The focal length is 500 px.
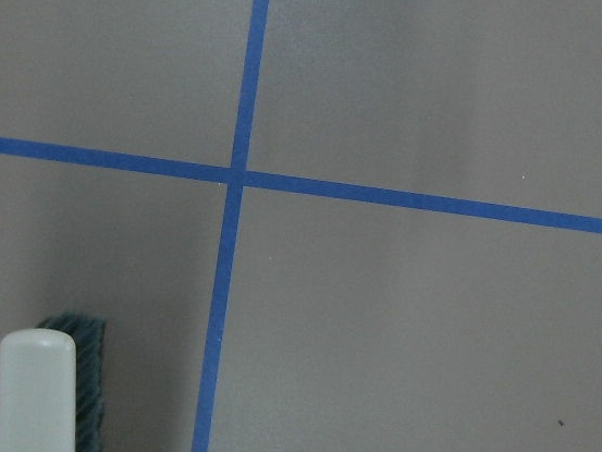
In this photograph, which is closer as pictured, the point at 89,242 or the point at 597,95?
the point at 89,242

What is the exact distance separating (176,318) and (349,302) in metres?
0.110

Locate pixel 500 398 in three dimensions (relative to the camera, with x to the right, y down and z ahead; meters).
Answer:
(0.132, 0.114, 0.328)

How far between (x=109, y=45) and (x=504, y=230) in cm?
28.1

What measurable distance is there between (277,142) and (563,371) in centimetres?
24.4

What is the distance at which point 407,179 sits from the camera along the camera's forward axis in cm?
32.9

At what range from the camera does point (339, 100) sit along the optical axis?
32.8 centimetres

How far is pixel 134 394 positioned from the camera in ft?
1.034

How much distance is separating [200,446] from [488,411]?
7.36 inches

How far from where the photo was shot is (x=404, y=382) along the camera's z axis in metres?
0.325

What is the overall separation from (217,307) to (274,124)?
12.2 cm

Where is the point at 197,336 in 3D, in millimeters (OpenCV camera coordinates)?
(-65, 69, 318)

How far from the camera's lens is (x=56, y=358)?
261 millimetres

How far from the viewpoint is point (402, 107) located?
330mm

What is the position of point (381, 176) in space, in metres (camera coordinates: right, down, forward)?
(0.053, -0.032, 0.328)

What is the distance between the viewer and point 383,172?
32.8 cm

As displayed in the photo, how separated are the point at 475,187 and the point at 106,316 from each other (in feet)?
0.822

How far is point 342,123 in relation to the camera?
0.327m

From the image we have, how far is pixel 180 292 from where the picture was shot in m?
0.318
